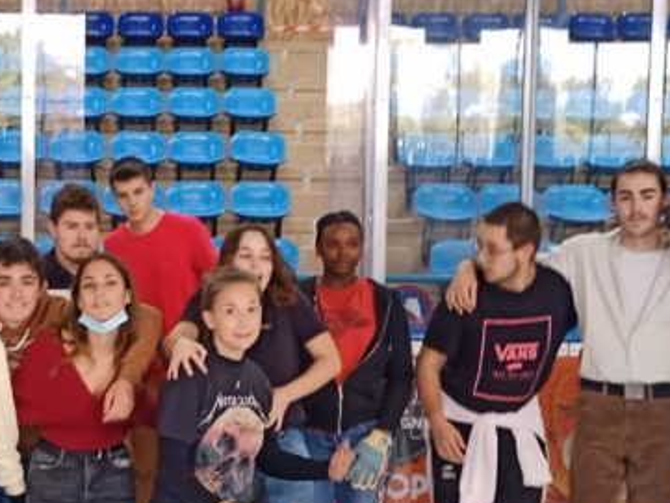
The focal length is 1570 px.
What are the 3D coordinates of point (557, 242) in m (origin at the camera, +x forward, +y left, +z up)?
(6.75, -0.92, 0.04)

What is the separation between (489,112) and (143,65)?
394 centimetres

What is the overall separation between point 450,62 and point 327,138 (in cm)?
59

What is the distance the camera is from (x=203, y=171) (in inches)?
380

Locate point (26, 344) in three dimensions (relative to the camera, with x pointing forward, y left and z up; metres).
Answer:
(4.59, 0.91, -0.27)

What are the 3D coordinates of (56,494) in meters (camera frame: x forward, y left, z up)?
(4.42, 0.79, -0.69)

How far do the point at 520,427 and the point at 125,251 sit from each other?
150cm

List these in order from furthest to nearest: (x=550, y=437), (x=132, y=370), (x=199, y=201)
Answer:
1. (x=199, y=201)
2. (x=550, y=437)
3. (x=132, y=370)

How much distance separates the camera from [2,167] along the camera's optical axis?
6973mm

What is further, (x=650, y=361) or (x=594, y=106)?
(x=594, y=106)

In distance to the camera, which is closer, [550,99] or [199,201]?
[550,99]

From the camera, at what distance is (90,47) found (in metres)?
9.57

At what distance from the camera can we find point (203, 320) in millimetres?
4464

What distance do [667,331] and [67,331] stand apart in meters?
1.90

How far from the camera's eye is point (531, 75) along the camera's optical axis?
6.71 m

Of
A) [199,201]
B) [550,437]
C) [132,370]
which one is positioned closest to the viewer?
[132,370]

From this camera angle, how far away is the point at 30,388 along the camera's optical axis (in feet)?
14.6

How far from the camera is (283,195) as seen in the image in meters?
8.85

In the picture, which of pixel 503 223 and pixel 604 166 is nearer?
pixel 503 223

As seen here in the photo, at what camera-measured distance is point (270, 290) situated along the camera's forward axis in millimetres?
4787

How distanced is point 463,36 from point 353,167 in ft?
2.43

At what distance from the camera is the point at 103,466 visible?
176 inches

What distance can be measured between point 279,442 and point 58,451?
2.23 feet
